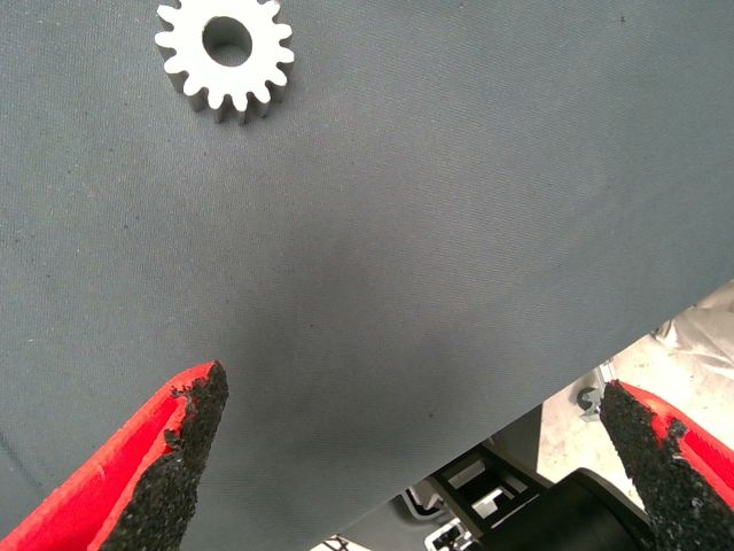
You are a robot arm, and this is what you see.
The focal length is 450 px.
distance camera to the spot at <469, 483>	74 centimeters.
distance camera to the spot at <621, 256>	22 centimeters.
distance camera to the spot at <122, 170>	15 centimeters.
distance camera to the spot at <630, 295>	23 centimeters.
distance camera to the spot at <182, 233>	16 centimeters.
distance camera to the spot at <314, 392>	19 centimeters.
